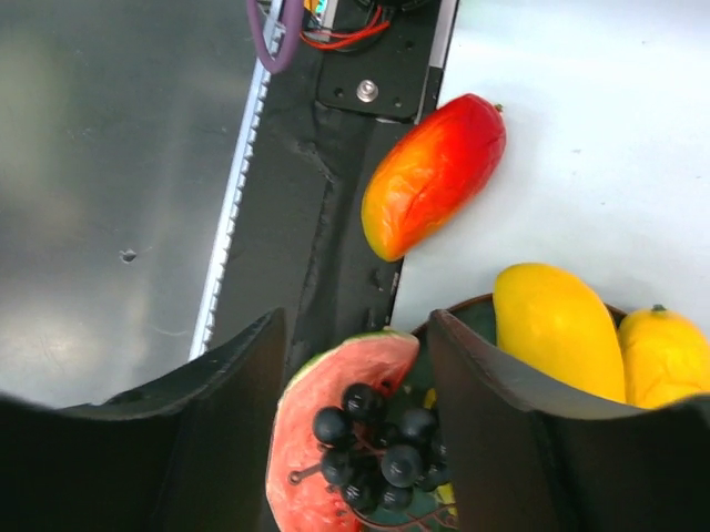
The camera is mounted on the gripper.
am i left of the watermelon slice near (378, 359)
Yes

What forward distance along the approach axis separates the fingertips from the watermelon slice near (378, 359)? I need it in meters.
0.025

